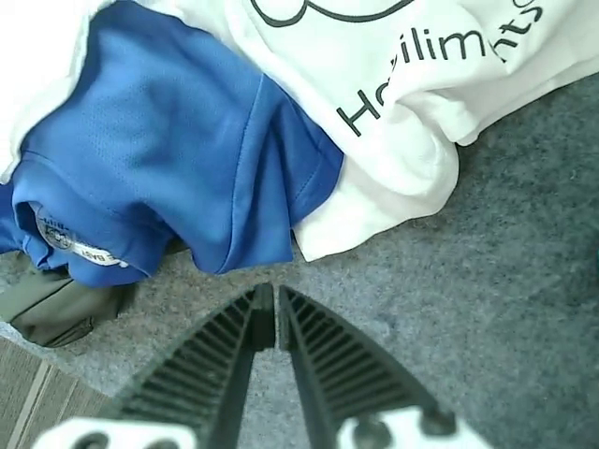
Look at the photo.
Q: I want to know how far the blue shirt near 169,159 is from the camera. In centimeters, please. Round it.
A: Its depth is about 18 centimeters.
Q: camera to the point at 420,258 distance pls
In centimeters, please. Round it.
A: Close to 24 centimeters.
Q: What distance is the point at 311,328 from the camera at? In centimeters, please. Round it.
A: Roughly 11 centimeters.
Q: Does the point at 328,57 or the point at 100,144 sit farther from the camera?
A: The point at 328,57.
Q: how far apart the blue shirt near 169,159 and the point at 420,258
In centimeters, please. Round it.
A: Around 15 centimeters.
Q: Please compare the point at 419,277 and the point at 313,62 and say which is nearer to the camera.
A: The point at 313,62.
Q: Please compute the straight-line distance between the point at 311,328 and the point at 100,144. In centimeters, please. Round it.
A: That's roughly 12 centimeters.
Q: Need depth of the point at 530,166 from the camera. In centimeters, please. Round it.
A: Approximately 23 centimeters.
